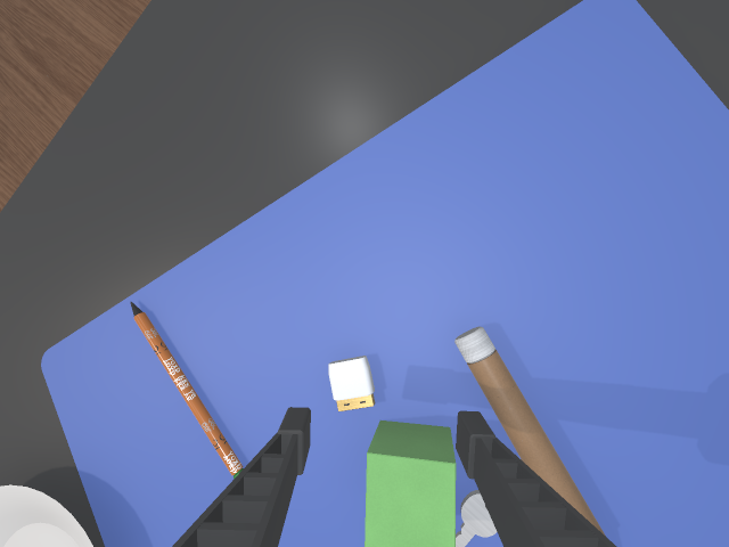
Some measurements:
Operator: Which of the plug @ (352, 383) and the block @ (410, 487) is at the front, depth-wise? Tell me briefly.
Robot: Should be the block.
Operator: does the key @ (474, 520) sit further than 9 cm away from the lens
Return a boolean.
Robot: true
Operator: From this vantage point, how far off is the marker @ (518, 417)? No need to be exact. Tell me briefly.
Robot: Around 15 cm.
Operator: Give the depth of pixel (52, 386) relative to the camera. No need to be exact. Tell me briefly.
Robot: I'd say 23 cm.
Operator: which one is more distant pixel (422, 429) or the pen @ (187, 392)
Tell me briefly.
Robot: It would be the pen @ (187, 392).
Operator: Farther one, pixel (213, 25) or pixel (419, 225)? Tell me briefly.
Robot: Pixel (213, 25), it's more distant.
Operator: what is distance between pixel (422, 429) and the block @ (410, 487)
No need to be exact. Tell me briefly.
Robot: Approximately 4 cm.
